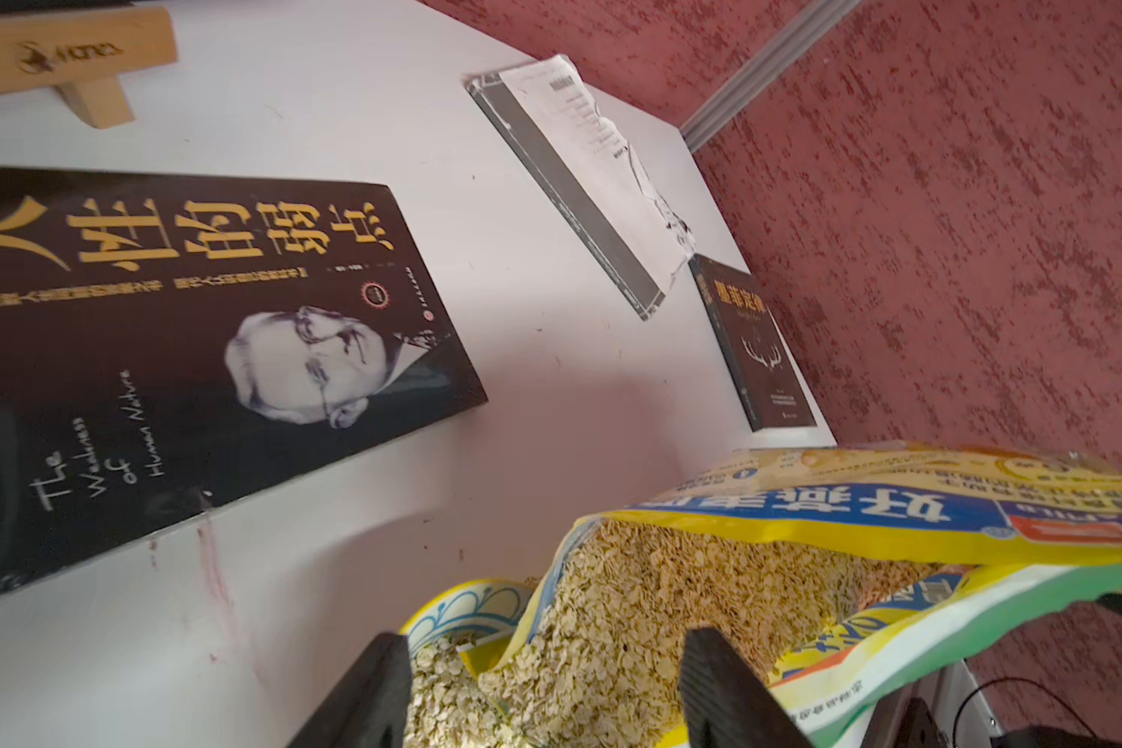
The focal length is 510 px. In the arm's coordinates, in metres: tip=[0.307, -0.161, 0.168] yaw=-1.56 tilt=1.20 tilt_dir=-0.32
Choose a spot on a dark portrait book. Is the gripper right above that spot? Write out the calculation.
Dark portrait book: at (170, 338)
Where the gripper would land: (292, 700)
Offset right in the image: about -0.084 m
Offset up in the image: about 0.115 m
Image right, in the arm's axes = (cos(yaw), sin(yaw)) = (cos(-1.56), sin(-1.56)) = (0.011, -1.000)
Image up, in the arm's axes = (-sin(yaw), cos(yaw)) = (1.000, 0.011)
Move = offset right * image right + offset up * image up = -0.084 * (0.011, -1.000) + 0.115 * (1.000, 0.011) = (0.114, 0.085) m
Target = tip + move = (0.307, -0.161) + (0.114, 0.085) = (0.421, -0.076) m
Length of the move = sqrt(0.114^2 + 0.085^2) = 0.142 m
Lined up (within 0.02 m)? 0.142 >= 0.02, so no
